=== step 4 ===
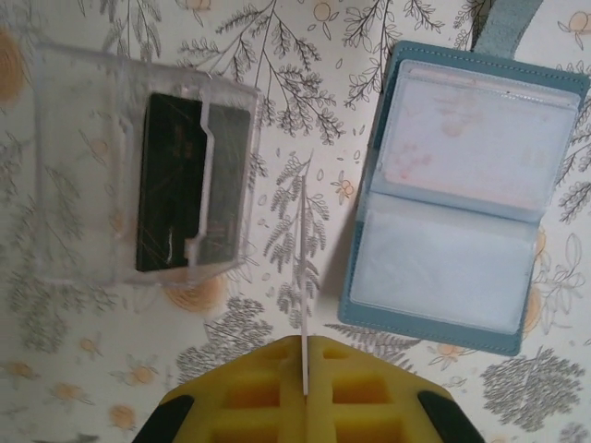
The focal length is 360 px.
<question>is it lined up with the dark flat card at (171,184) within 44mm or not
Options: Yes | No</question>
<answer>No</answer>
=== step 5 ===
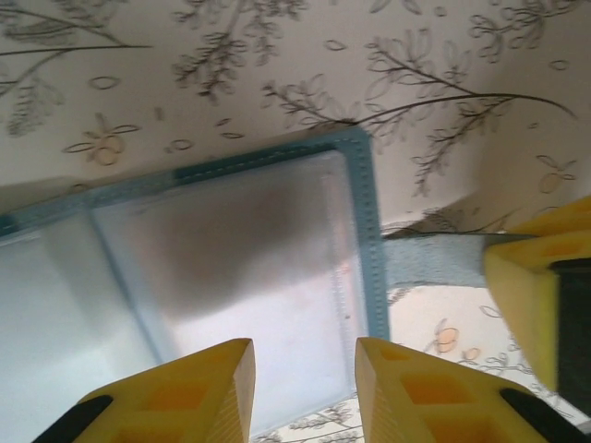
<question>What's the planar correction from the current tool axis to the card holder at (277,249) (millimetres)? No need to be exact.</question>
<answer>Left: 9mm; up: 11mm.</answer>
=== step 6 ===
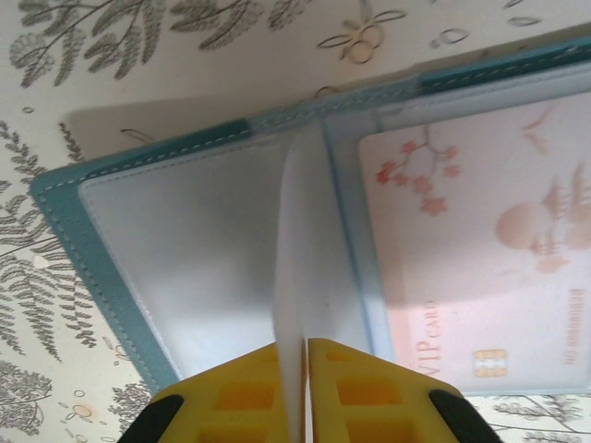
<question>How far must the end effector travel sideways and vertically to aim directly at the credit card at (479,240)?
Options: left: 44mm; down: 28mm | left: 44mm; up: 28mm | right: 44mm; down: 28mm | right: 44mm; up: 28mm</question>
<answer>right: 44mm; up: 28mm</answer>
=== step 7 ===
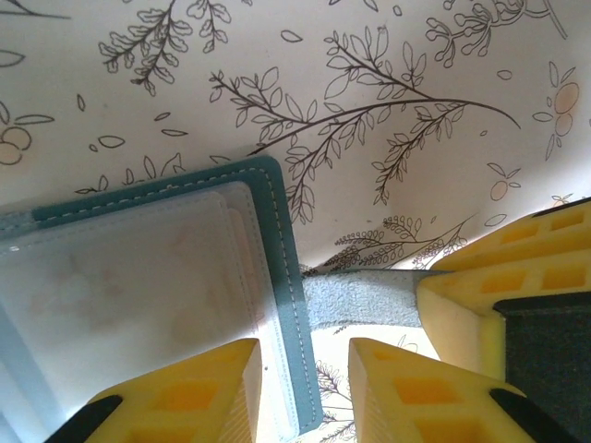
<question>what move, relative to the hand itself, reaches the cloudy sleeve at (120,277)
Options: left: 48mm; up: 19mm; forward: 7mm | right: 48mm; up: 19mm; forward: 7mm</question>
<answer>left: 48mm; up: 19mm; forward: 7mm</answer>
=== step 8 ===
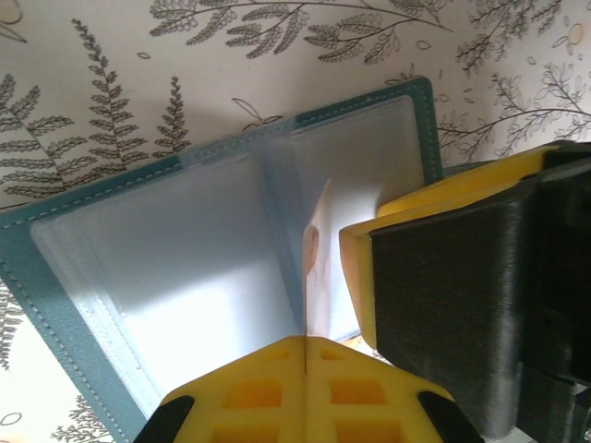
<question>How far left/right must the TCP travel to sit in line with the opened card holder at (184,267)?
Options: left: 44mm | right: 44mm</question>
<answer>left: 44mm</answer>
